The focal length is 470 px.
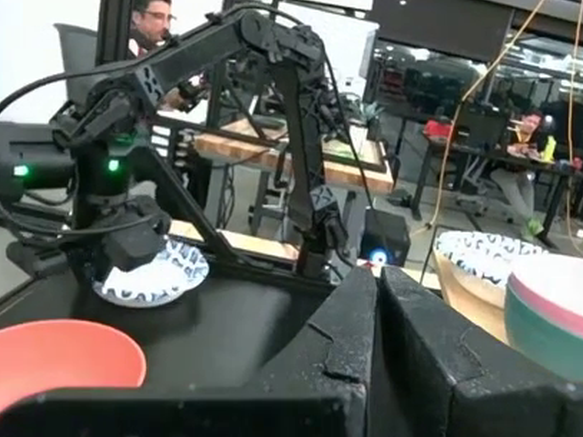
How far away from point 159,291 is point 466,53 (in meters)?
3.629

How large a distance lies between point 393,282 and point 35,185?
0.497 m

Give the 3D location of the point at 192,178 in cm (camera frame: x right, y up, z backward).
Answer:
(-36.4, 15.2, -178.9)

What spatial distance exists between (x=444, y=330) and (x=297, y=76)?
59.8 centimetres

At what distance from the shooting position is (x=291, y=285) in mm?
730

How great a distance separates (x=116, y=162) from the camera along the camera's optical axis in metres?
0.532

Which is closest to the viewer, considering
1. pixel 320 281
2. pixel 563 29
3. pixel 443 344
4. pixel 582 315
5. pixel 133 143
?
pixel 443 344

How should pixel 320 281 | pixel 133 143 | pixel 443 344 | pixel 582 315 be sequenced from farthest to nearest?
pixel 320 281 > pixel 133 143 > pixel 582 315 > pixel 443 344

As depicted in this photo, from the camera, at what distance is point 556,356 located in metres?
0.314

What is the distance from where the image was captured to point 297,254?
79.1 centimetres

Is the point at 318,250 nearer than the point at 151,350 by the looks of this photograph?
No

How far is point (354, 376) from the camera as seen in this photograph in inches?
2.34

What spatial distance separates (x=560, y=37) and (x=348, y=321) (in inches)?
168.01

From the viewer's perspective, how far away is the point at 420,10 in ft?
11.516

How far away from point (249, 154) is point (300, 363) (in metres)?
1.600

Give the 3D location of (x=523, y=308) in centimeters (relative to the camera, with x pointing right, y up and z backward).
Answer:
(17.7, -6.9, -33.7)

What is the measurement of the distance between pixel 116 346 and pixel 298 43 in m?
0.421

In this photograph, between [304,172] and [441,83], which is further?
[441,83]

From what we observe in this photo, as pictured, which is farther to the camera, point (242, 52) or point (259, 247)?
point (259, 247)

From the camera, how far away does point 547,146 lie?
335.6cm

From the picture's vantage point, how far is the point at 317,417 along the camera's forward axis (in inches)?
1.32

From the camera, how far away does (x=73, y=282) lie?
0.660 meters

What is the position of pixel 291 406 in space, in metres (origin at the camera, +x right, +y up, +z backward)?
(0.000, -0.014, -0.035)
